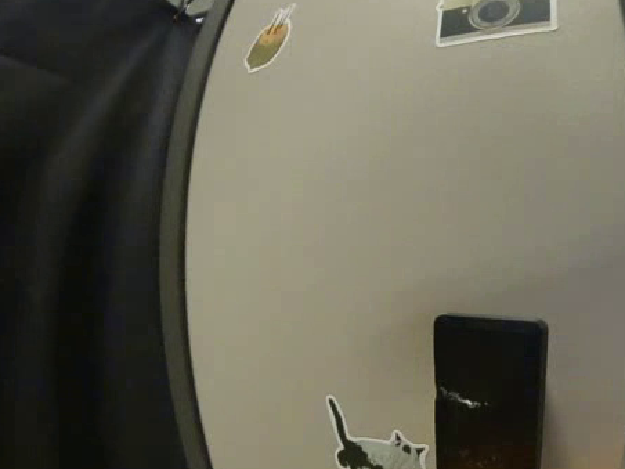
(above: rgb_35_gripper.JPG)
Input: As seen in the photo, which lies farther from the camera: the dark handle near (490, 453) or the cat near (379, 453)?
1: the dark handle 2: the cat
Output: 2
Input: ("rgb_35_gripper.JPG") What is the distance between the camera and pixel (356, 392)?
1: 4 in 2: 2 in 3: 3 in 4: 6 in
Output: 4
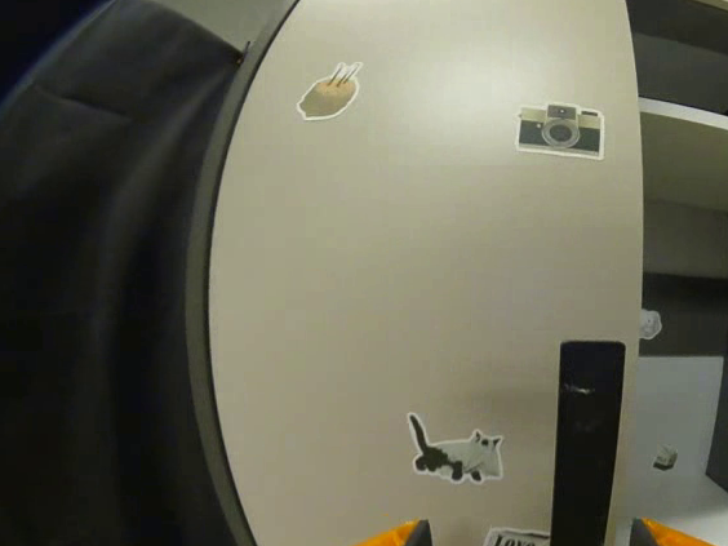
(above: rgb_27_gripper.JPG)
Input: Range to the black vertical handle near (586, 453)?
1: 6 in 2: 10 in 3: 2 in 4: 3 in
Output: 1
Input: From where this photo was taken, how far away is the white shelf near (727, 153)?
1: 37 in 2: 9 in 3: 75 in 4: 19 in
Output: 2
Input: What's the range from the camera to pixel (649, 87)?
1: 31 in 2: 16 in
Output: 2
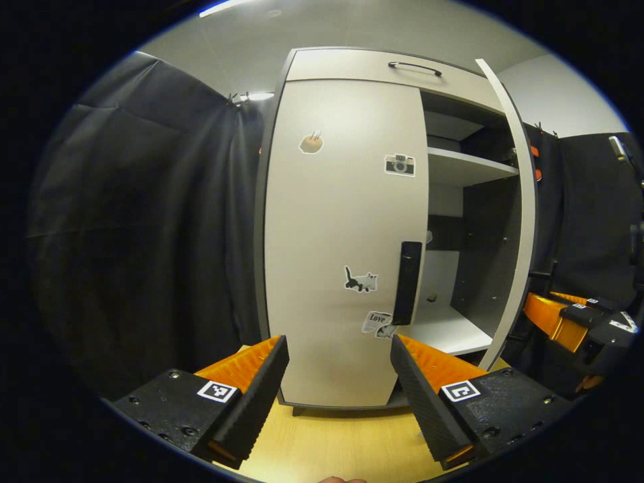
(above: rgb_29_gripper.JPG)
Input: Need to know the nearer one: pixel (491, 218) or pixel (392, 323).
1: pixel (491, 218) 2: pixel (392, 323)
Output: 2
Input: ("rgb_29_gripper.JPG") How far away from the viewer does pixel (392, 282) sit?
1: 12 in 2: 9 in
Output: 1
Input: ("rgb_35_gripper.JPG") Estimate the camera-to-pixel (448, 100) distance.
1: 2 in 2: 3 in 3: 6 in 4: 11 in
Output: 3
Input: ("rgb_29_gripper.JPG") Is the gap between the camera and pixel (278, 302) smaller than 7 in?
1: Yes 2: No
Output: 2
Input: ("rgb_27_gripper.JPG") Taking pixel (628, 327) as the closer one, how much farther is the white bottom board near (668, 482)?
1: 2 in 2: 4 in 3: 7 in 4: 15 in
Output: 3
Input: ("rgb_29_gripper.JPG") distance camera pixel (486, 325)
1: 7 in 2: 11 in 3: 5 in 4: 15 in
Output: 4
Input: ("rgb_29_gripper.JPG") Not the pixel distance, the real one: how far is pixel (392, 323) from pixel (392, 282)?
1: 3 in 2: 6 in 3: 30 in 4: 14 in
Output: 1
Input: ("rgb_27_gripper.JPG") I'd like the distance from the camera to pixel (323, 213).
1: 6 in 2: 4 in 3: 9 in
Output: 3
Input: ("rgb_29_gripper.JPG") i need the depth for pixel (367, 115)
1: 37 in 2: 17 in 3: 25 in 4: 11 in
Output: 4
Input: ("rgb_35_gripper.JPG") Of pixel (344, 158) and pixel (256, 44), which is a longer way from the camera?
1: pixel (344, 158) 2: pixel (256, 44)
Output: 2
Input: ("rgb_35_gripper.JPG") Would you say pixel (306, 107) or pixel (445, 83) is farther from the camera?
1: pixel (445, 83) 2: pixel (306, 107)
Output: 2
